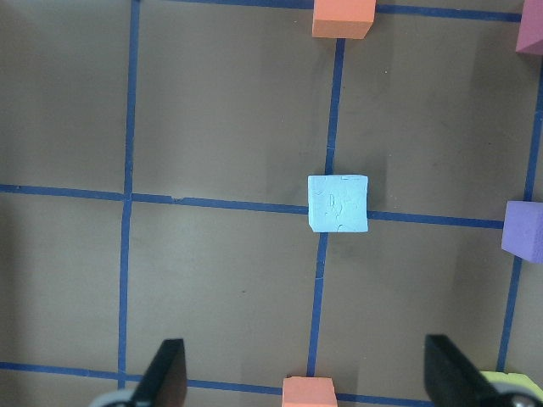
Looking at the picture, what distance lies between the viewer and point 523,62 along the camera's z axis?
0.45 m

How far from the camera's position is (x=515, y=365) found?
0.49 meters

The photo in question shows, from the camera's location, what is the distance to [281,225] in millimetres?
484

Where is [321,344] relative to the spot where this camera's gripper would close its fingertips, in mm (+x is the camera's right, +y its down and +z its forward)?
(49, 122, 341)

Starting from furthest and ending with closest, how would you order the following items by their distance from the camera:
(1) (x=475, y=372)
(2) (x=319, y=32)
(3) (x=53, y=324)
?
(3) (x=53, y=324), (2) (x=319, y=32), (1) (x=475, y=372)

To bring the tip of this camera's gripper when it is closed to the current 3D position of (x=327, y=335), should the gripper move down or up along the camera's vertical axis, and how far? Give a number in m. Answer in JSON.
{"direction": "down", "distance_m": 0.109}

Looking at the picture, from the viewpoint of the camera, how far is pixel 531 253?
41.8 centimetres

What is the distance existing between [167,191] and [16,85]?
0.732 ft

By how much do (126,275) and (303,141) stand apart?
0.28 meters

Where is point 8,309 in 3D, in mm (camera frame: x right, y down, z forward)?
(-347, 138, 513)

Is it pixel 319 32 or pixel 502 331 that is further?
pixel 502 331

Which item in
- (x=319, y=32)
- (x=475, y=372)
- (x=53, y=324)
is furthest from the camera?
(x=53, y=324)

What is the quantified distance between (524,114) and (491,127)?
4.0 cm

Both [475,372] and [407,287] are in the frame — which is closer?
[475,372]

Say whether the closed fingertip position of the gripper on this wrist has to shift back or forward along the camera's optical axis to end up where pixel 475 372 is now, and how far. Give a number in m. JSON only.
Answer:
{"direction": "back", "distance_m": 0.044}

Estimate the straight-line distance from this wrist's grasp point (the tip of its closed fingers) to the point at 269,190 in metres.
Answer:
0.33

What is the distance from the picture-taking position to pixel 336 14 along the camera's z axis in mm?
404

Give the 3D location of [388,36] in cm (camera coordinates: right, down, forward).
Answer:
(13.2, -19.2, 45.2)

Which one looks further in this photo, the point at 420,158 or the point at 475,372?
the point at 420,158

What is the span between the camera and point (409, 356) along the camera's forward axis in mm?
498

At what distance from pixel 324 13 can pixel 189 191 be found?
251mm

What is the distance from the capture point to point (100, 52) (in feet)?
1.53

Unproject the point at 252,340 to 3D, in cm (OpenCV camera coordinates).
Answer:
(-2.7, 17.5, 50.4)

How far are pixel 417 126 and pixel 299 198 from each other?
6.41 inches

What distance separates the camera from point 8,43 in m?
0.47

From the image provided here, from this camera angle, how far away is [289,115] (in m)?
0.47

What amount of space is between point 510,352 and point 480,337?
4.3cm
